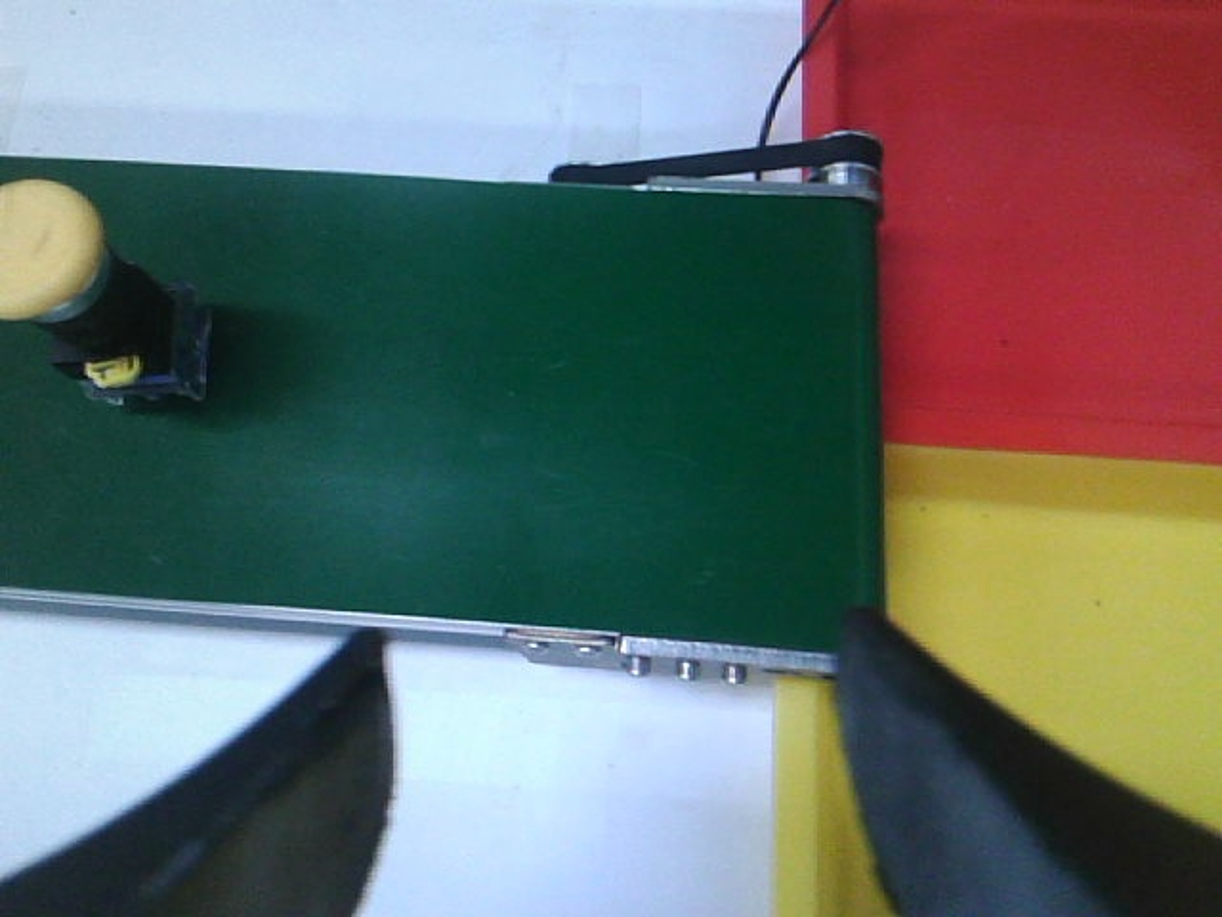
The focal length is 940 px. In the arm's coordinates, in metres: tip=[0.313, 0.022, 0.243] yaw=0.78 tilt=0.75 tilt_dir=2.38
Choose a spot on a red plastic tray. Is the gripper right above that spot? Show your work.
Red plastic tray: pixel (1051, 132)
Where the gripper would land: (652, 777)
Error right in the picture: about 0.177 m
Error up in the picture: about 0.251 m
Picture right, in the arm's axes = (cos(yaw), sin(yaw)) = (cos(0.78), sin(0.78)) = (0.711, 0.703)
Picture up, in the arm's axes = (-sin(yaw), cos(yaw)) = (-0.703, 0.711)
Move = error right * picture right + error up * picture up = 0.177 * (0.711, 0.703) + 0.251 * (-0.703, 0.711) = (-0.051, 0.303) m
Target = tip + move = (0.313, 0.022) + (-0.051, 0.303) = (0.262, 0.325) m
Distance to move = sqrt((-0.051)^2 + 0.303^2) = 0.307 m
Lined up (within 0.02 m)? 0.307 >= 0.02, so no
